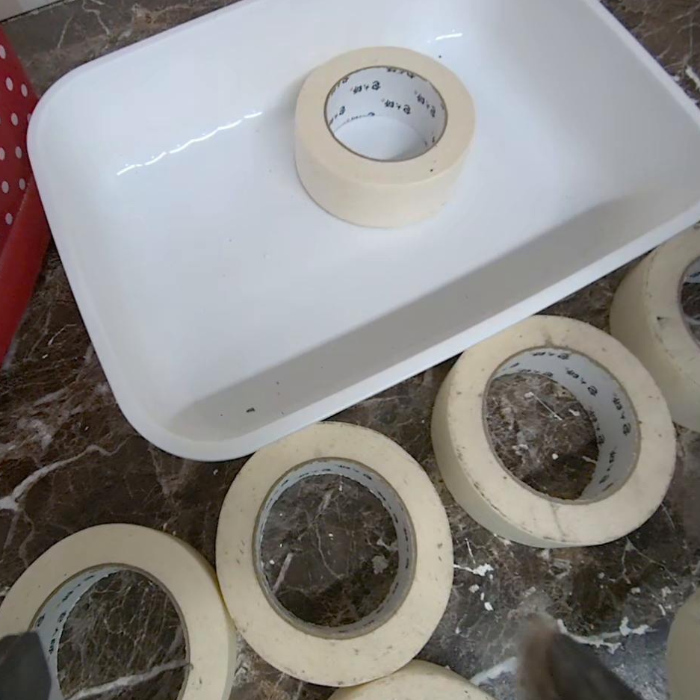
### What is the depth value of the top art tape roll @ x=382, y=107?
Somewhere near 0.368 m.

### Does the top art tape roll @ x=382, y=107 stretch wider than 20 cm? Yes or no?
no

